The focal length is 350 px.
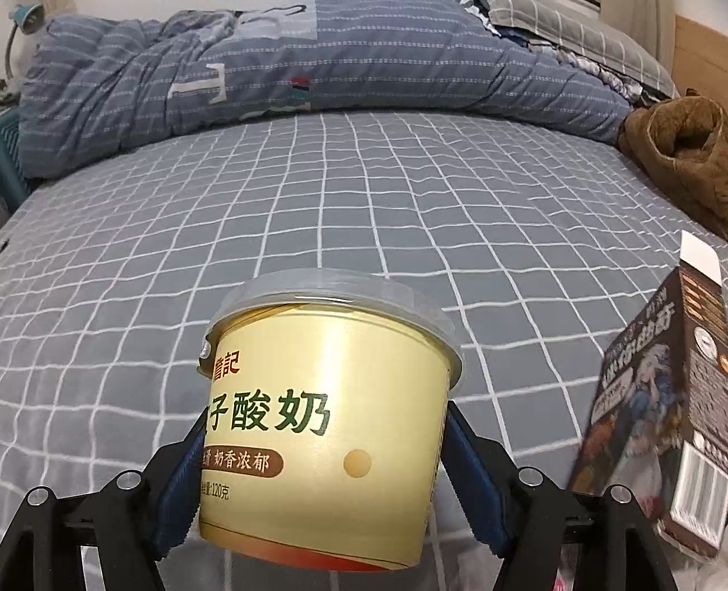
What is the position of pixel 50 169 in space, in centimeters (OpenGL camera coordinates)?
(-68.5, 31.2, -49.2)

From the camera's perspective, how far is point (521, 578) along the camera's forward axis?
41mm

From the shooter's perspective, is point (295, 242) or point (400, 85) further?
point (400, 85)

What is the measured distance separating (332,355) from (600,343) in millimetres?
231

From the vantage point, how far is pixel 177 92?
1.744 ft

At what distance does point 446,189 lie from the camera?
384mm

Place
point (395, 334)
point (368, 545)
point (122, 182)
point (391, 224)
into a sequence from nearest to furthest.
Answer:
1. point (368, 545)
2. point (395, 334)
3. point (391, 224)
4. point (122, 182)

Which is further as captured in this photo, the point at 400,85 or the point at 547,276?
the point at 400,85

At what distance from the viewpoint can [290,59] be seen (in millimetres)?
523

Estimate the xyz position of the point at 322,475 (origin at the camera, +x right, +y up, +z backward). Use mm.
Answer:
(-8, -38, -65)

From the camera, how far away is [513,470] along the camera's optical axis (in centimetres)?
7.4

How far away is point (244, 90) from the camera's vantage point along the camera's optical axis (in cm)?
55.2

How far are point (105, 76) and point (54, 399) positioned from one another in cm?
69.1

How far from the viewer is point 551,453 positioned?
0.157m

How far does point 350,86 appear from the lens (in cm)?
57.6

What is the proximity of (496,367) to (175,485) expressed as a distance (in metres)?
0.187

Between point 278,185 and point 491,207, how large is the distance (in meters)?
0.245

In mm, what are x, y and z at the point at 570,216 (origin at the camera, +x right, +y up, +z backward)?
(250, 99, -354)

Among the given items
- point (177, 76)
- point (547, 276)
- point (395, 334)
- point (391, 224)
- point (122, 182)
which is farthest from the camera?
point (177, 76)

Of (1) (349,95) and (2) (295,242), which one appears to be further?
(1) (349,95)

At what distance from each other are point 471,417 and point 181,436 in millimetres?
163

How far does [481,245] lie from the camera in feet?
0.975

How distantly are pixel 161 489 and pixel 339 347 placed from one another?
2.17 inches
